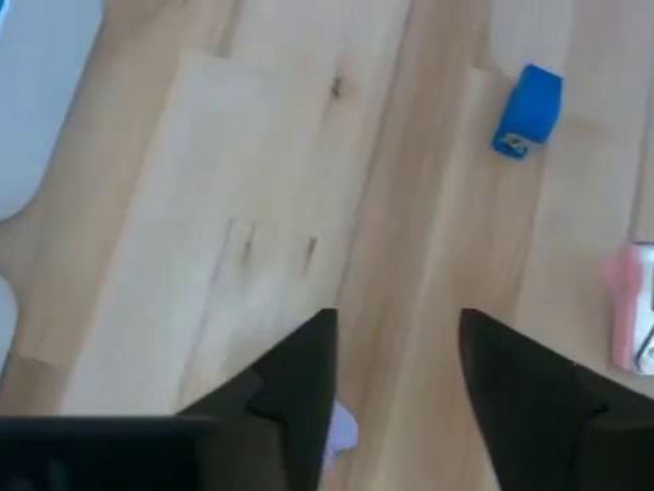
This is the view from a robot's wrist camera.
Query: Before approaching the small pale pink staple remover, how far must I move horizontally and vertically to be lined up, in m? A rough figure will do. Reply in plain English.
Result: 0.11 m to the right and 0.04 m down to line up with the small pale pink staple remover.
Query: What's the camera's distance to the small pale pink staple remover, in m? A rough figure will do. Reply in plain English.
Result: About 0.18 m.
